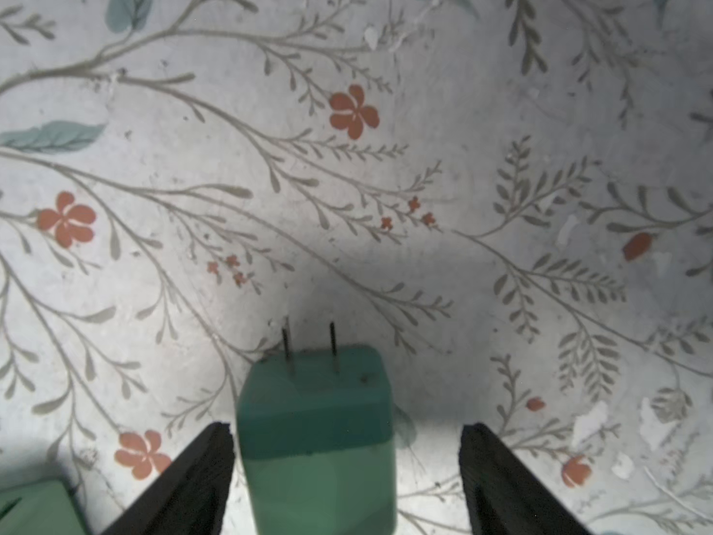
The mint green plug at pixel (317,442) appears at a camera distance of 8.4 cm.
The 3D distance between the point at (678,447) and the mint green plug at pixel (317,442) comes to 14.2 cm.
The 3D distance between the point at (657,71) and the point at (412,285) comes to 9.7 cm.
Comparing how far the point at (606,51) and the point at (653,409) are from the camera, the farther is the point at (653,409).
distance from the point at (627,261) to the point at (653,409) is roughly 5.6 cm
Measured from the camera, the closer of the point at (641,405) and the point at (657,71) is the point at (657,71).
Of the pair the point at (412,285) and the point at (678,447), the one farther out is the point at (678,447).
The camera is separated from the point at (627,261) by 11.1 cm.
